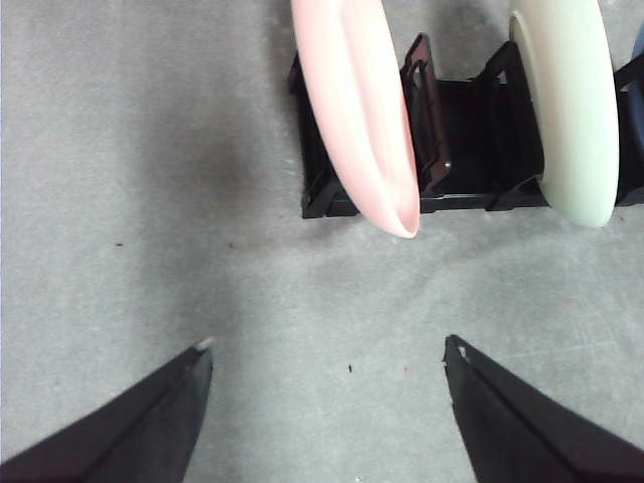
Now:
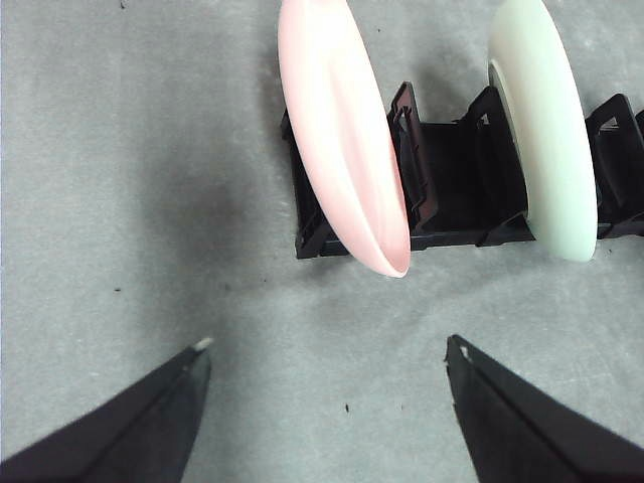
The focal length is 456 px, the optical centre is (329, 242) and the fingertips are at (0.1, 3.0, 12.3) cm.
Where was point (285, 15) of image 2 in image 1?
out of view
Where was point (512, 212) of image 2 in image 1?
[526, 176]
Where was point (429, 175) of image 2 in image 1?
[443, 133]
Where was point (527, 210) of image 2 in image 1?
[542, 173]
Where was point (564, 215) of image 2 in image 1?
[581, 178]
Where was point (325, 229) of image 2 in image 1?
[332, 189]
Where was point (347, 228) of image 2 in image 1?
[358, 184]
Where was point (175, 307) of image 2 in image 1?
[178, 264]
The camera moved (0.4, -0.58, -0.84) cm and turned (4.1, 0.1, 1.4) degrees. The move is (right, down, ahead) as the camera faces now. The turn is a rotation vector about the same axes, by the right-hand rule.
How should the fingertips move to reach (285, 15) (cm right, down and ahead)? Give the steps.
Same point in image 1: out of view, so can't triangulate
Estimated depth ~ 22.8 cm
Right of the camera = (x - centre x) * depth / focal length = (285 - 329) * 22.8 / 456 = -2.2 cm
Down from the camera = (y - centre y) * depth / focal length = (15 - 242) * 22.8 / 456 = -11.4 cm
From the fingertips = (right, down, depth) - fingertips = (-2.2, -11.4, 22.8) - (0.1, 3.0, 12.3) = (-2.3, -14.4, 10.5) cm
Would the fingertips close on that exact spot? no
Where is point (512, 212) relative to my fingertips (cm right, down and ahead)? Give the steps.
Same point in image 1: (526, 176)
Lens distortion: small
With the camera's turn undone = (526, 176) rotated by (-4.1, -0.1, -1.4) degrees = (522, 204)
Disparity in x = 522 - 512 = 10 px
Pixels from centre = 522 - 329 = 193 px
Depth = (focal length * move right - pixels from centre * move ahead) / disparity = (456 * 0.4 - 193 * (-0.84)) / 10 = (182.4 - (-162.12)) / 10 = 344.52 / 10 = 34.5 cm
Right of the camera = (x - centre x) * depth / focal length = (512 - 329) * 34.5 / 456 = 13.8 cm
Down from the camera = (y - centre y) * depth / focal length = (212 - 242) * 34.5 / 456 = -2.3 cm
From the fingertips = (right, down, depth) - fingertips = (13.8, -2.3, 34.5) - (0.1, 3.0, 12.3) = (13.7, -5.3, 22.2) cm
Would the fingertips close on that exact spot? no
